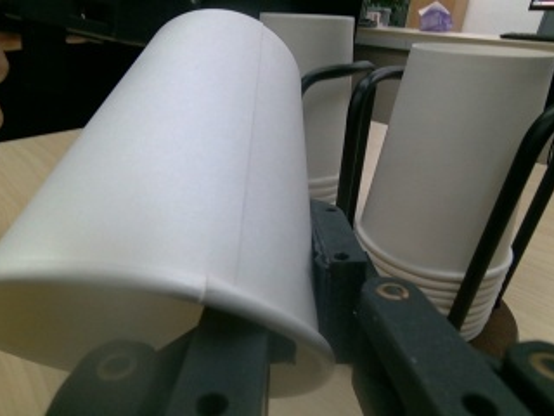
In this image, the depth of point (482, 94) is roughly 0.140 metres.
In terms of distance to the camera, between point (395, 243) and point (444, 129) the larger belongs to point (395, 243).
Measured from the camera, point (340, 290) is 0.073 metres away.
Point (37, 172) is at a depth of 0.366 metres.
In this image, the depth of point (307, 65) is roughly 0.199 metres.
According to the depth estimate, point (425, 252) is 0.167 metres from the camera.
